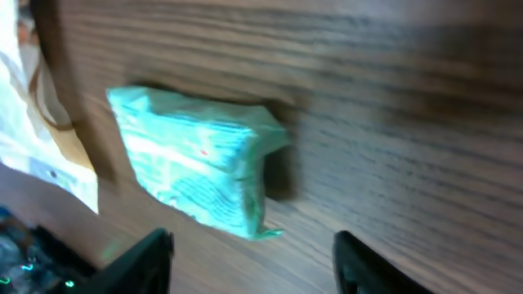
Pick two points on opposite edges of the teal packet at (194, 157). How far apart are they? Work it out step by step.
Real span ≈ 6.8 cm
Edge pixels: (186, 213), (204, 100)
Span in pixels = √((204 − 186)² + (213 − 100)²) = 114 px
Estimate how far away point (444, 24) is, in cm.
8.6
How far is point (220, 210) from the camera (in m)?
0.14
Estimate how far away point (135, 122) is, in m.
0.15
